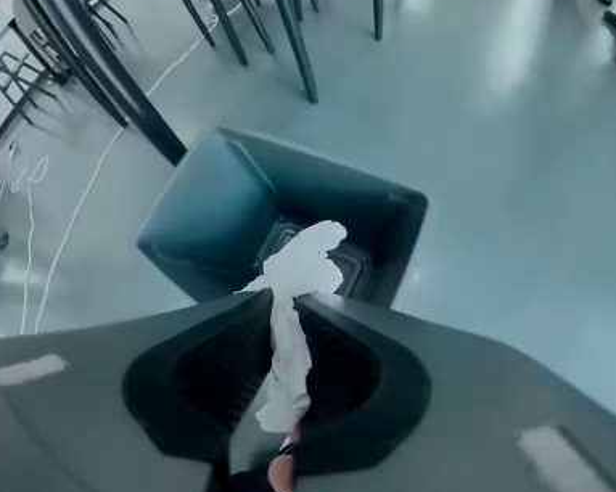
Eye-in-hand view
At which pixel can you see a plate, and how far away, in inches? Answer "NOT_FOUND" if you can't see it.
NOT_FOUND
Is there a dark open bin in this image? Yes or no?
Yes.
